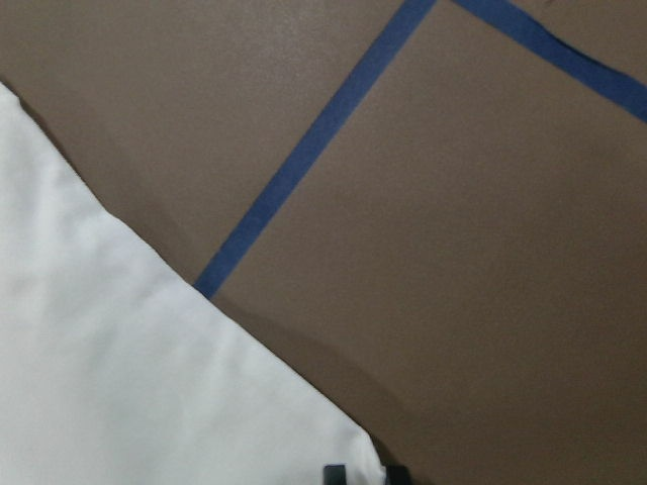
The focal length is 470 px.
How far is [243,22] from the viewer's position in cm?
19.3

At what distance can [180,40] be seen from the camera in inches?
7.90

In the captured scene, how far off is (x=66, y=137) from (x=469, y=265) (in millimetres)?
185

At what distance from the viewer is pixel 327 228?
0.18m

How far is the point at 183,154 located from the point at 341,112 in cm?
6.9

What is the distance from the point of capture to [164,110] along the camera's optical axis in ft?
0.66

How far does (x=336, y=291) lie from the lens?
17.6 cm

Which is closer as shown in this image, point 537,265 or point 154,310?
point 537,265

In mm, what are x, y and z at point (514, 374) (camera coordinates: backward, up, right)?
(-158, -45, 64)

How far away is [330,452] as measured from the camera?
171 mm

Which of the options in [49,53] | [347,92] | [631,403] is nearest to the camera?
[631,403]

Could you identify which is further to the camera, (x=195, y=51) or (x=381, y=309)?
(x=195, y=51)

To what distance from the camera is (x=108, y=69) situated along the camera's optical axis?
0.21 m

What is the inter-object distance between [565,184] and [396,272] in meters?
0.06

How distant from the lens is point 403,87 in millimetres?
174

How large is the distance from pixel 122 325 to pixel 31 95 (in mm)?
121

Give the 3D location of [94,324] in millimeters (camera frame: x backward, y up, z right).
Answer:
(-197, -35, -97)

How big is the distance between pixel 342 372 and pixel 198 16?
0.16 m

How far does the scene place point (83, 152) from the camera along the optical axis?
211mm

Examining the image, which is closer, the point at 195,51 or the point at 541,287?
the point at 541,287

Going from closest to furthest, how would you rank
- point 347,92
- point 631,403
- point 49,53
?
point 631,403
point 347,92
point 49,53

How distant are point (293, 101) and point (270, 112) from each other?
0.034 ft

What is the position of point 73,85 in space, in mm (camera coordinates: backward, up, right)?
(-215, 72, -116)
